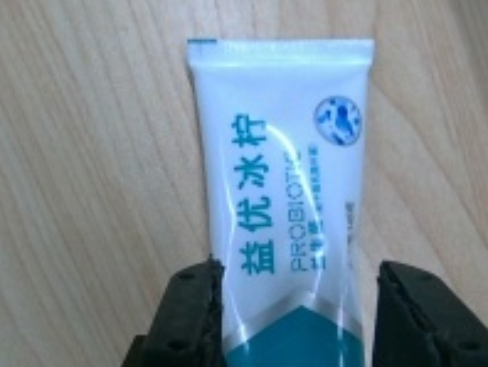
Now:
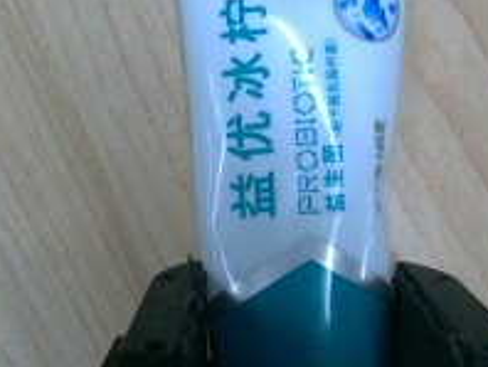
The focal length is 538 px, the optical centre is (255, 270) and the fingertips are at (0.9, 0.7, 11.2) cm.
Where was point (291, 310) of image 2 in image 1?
[286, 344]
